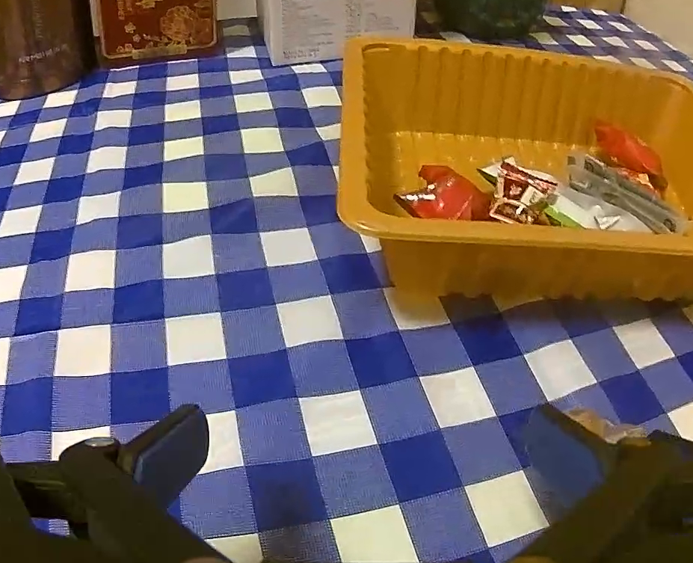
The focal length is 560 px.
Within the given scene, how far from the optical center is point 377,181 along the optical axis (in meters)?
0.284

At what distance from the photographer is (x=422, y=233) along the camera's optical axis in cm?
21.7

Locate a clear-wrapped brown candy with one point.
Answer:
(597, 425)

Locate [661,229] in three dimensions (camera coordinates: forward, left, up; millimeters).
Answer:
(283, -180, 30)

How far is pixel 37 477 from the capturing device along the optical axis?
8.3 cm

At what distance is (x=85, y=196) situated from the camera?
324 mm

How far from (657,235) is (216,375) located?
0.208 m

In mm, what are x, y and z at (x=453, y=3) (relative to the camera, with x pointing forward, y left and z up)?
(515, -107, 285)

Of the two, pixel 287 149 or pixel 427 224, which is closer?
pixel 427 224

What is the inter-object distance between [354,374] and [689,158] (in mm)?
298

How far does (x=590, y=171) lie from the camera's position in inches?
12.16

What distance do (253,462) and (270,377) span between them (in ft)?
0.139

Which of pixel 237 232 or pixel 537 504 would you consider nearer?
pixel 537 504

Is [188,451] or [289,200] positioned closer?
[188,451]

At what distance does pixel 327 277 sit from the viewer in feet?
0.945

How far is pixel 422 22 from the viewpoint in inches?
21.71

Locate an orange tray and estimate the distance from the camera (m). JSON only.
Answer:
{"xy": [571, 268], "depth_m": 0.252}

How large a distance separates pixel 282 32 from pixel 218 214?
22.1cm

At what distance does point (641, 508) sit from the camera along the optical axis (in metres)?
0.069
